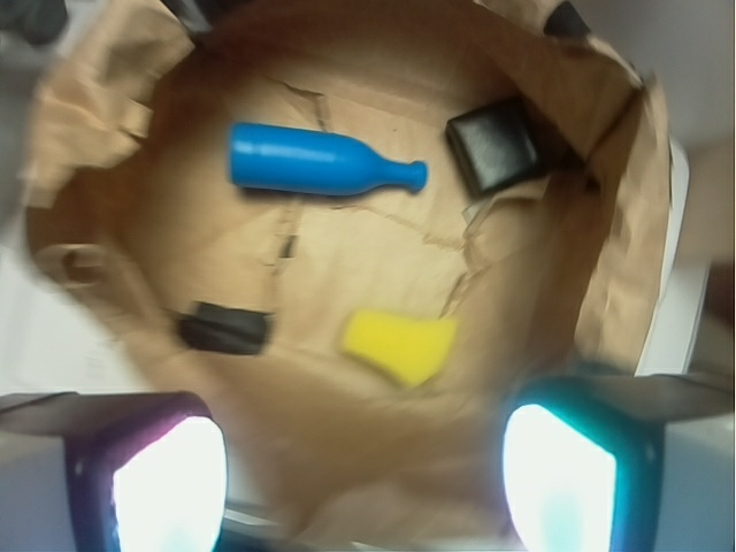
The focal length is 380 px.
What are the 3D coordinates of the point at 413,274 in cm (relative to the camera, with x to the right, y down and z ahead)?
(3.8, -0.5, 23.0)

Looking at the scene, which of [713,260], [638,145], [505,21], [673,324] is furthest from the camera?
[673,324]

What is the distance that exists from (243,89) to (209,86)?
0.065 feet

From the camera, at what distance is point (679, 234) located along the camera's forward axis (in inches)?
8.92

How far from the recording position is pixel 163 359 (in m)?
0.108

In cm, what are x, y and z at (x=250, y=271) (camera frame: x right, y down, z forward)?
(-5.8, -0.6, 22.0)

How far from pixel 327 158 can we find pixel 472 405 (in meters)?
0.164

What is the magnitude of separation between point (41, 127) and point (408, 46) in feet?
0.598

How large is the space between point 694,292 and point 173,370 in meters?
0.306

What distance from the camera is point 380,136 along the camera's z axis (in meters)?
0.228

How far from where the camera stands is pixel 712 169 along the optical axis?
0.676ft

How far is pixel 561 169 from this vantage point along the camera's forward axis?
21.1 cm

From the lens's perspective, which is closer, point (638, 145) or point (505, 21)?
point (638, 145)

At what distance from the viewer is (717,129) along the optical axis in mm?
203

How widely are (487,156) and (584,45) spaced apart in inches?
3.10

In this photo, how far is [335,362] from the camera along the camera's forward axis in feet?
0.739

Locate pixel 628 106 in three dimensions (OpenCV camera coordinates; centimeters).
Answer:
(10.7, -6.7, 13.6)

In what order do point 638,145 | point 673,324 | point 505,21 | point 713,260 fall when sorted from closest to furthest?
point 638,145, point 505,21, point 713,260, point 673,324

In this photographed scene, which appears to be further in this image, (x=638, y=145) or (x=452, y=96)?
(x=452, y=96)

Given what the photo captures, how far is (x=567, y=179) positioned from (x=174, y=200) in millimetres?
230

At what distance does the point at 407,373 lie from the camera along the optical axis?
198 millimetres

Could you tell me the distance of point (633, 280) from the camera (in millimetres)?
131
